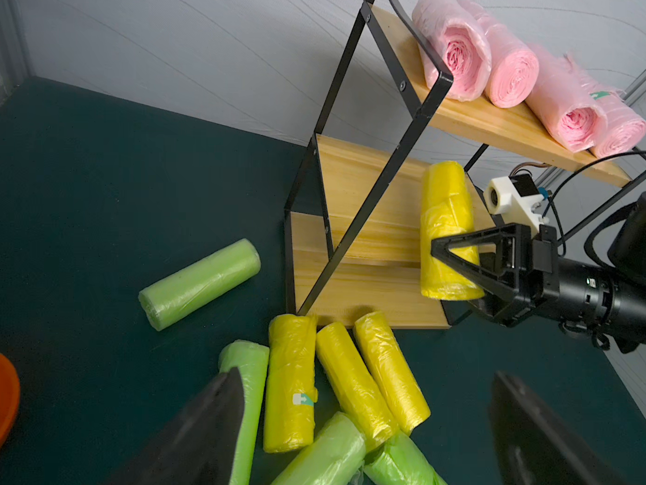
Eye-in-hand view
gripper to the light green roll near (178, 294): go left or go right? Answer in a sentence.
To reach the light green roll near (178, 294), the hand has to go left.
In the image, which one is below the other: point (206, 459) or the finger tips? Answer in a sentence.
Point (206, 459) appears below the finger tips in the image.
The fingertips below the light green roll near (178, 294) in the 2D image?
Yes.
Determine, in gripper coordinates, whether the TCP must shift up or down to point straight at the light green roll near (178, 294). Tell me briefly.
The gripper should go down.
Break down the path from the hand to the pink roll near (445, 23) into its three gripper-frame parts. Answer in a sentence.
Measured from the fingertips in the gripper frame, the pink roll near (445, 23) lies 5.5 centimeters right, 10.1 centimeters up and 19.5 centimeters forward.
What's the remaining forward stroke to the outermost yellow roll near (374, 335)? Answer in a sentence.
Along where the gripper points, the separation between its tips and the outermost yellow roll near (374, 335) is 25.0 centimeters.
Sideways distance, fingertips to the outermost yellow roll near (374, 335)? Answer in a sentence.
The TCP must translate sideways to align with the outermost yellow roll near (374, 335), by 0.8 centimeters right.
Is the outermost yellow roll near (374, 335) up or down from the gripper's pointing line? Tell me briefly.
You'd move down.
